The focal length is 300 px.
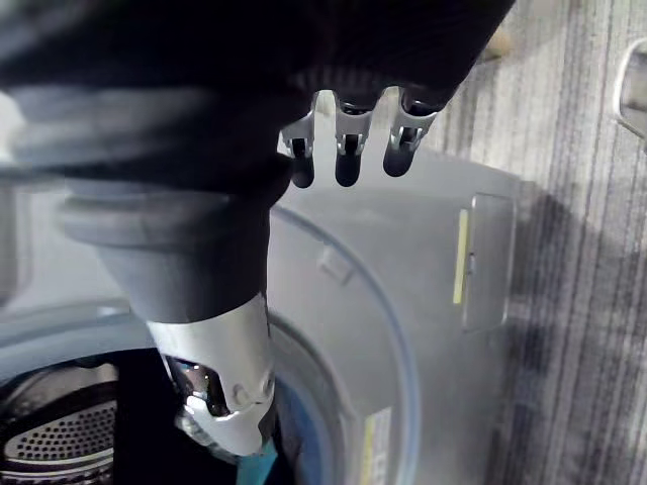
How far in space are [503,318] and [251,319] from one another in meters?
0.406

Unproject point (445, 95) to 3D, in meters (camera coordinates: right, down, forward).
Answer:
(0.033, -0.040, 0.078)

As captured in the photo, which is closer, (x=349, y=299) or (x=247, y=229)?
(x=247, y=229)

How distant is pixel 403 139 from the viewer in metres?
0.139

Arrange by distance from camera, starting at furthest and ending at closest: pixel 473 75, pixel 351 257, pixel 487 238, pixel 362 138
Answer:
pixel 473 75, pixel 487 238, pixel 351 257, pixel 362 138

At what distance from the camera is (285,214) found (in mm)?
188

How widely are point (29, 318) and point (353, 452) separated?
23.5 centimetres

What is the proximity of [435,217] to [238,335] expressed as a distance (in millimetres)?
253

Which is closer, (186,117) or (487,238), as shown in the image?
(186,117)

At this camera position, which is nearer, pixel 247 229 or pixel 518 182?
pixel 247 229

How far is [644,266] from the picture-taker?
0.943 feet

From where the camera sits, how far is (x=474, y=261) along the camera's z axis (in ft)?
1.071

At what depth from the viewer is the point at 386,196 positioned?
240mm

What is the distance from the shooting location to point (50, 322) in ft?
0.451

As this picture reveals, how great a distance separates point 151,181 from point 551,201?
16.55 inches

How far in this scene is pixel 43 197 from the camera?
4.87 inches

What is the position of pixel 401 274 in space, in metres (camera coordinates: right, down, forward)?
(0.074, 0.018, 0.259)

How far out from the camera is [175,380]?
0.070 meters

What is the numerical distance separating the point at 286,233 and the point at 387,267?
99 millimetres

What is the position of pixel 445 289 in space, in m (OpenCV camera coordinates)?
(0.128, 0.035, 0.299)

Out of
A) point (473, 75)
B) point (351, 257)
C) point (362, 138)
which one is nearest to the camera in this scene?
point (362, 138)

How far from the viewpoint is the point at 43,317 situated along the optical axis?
136 mm

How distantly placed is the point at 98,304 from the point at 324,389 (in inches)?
6.05
